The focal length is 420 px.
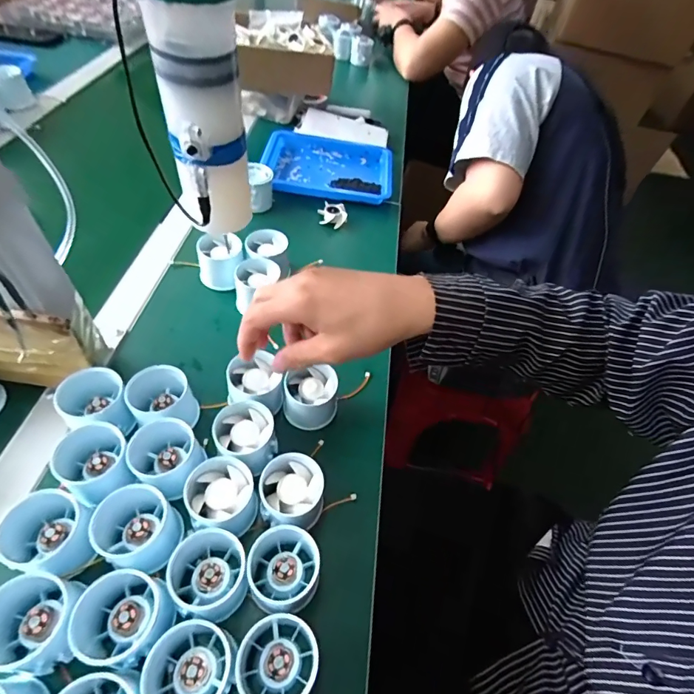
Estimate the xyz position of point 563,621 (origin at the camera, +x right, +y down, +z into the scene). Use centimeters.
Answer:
(22.8, 28.7, 44.3)

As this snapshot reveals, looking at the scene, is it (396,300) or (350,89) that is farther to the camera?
(350,89)

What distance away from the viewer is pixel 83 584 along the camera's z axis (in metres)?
0.342

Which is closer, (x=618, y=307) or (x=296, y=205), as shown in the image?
(x=618, y=307)

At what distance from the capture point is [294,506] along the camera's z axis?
1.157ft

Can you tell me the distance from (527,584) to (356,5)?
1.601 metres

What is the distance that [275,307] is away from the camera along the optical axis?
0.326 meters

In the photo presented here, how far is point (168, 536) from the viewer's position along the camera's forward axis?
1.126ft

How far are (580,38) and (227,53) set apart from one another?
2.206 meters

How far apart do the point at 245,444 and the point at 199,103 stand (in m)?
0.271

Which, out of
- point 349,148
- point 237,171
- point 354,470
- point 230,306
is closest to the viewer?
point 237,171

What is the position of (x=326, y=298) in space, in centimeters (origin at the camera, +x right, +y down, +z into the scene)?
(-1.5, -3.7, 31.4)

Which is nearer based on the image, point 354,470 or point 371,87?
point 354,470

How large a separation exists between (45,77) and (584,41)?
211.0 centimetres

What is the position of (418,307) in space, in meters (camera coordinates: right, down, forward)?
(0.055, -0.031, 0.313)

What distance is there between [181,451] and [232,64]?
1.027ft

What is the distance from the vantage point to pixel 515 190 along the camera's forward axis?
0.594m

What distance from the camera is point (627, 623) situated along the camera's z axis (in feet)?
1.337

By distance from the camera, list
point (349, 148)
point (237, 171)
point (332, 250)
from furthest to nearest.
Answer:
point (349, 148), point (332, 250), point (237, 171)

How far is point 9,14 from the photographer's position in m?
1.020

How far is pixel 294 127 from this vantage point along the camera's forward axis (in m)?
0.849

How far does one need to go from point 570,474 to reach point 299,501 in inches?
26.18

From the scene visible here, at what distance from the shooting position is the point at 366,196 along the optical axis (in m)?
0.673
